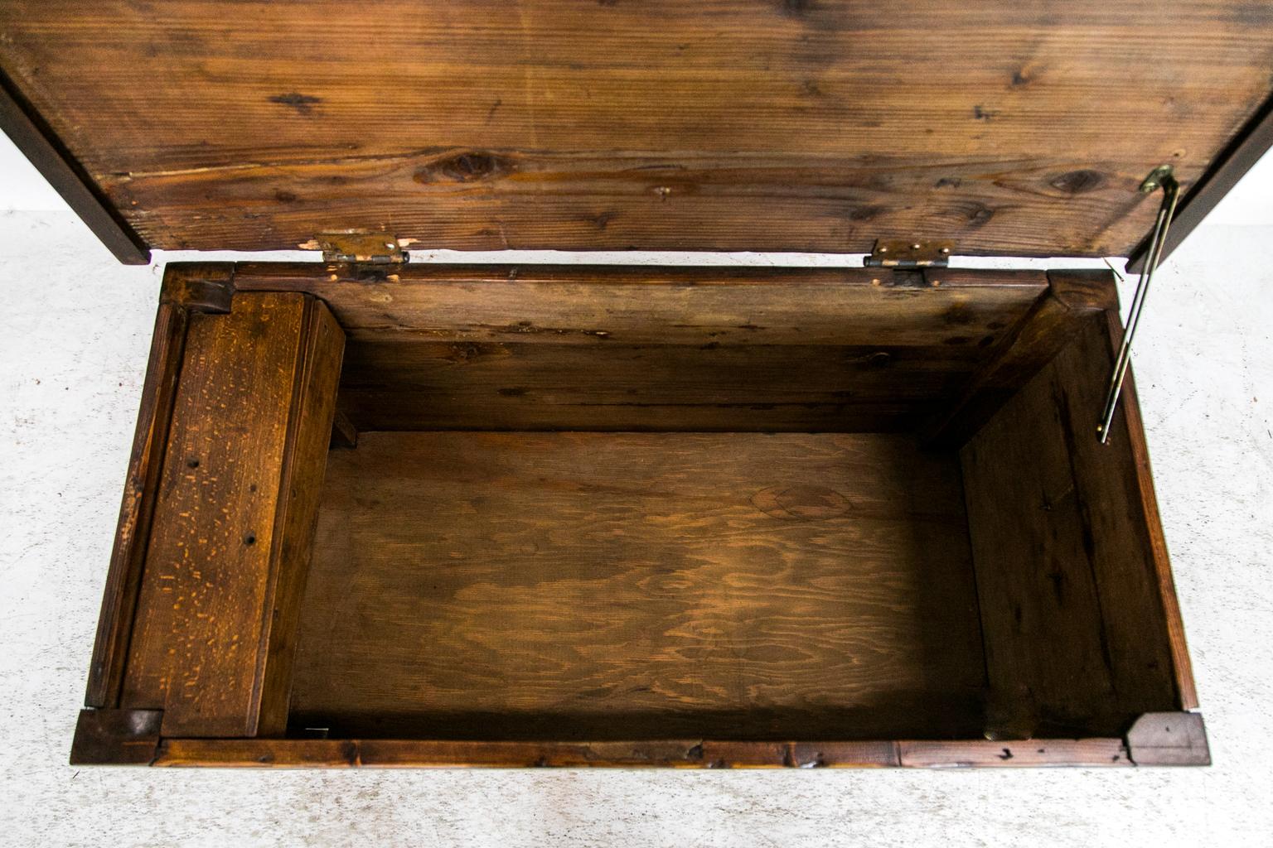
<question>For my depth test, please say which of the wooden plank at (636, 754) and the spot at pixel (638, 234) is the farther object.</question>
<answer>spot at pixel (638, 234)</answer>
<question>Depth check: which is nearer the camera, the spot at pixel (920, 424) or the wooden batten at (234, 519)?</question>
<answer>wooden batten at (234, 519)</answer>
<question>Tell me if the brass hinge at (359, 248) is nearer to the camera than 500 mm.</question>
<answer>No</answer>
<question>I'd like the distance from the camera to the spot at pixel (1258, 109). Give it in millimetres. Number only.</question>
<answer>1021</answer>
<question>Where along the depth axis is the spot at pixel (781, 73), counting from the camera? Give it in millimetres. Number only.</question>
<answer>995</answer>
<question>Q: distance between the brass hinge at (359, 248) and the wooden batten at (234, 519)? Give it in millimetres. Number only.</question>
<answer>315</answer>
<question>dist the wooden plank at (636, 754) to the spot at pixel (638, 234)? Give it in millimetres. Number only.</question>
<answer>536</answer>
